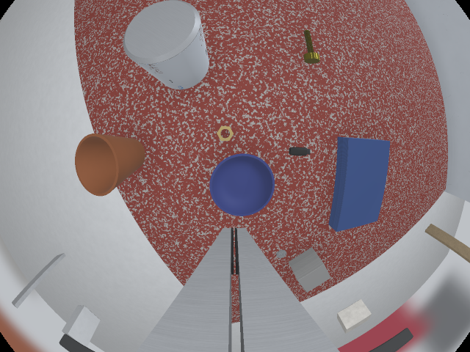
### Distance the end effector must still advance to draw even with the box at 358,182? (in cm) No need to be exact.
12

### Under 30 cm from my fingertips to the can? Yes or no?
yes

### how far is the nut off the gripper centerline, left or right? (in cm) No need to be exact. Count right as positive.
-2

